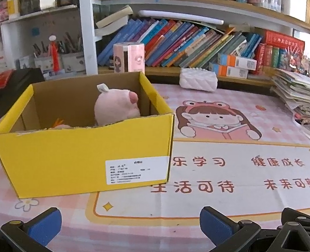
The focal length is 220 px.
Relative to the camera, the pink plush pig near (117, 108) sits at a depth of 32 centimetres.
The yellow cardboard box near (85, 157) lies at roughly 26 centimetres from the camera.
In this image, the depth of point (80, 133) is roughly 25 centimetres.
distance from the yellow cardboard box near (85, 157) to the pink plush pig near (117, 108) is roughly 9 centimetres
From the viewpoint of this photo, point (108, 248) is 26 centimetres away.
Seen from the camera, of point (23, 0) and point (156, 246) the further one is point (23, 0).
